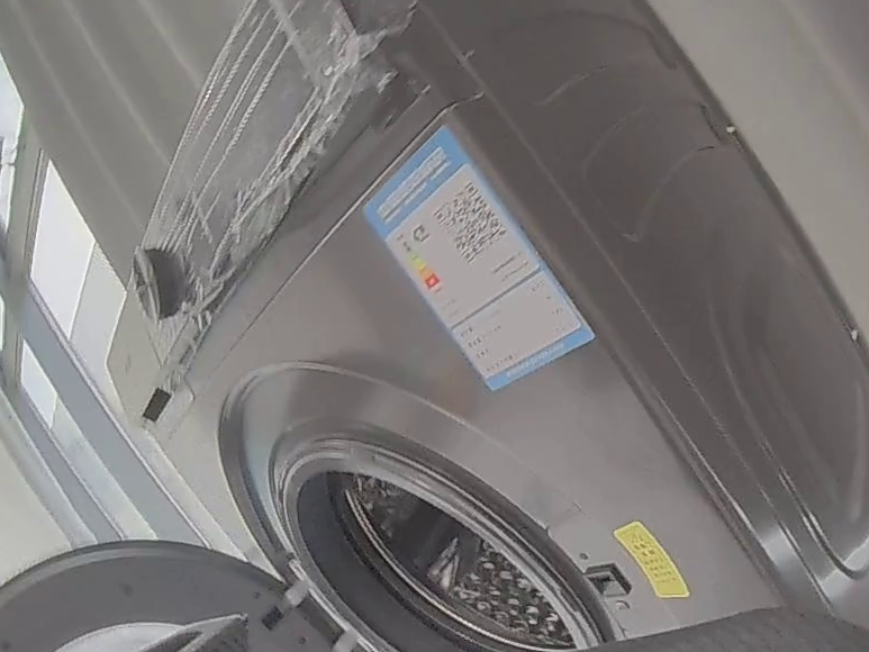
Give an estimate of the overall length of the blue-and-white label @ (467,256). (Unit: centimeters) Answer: Roughly 11.0 cm.
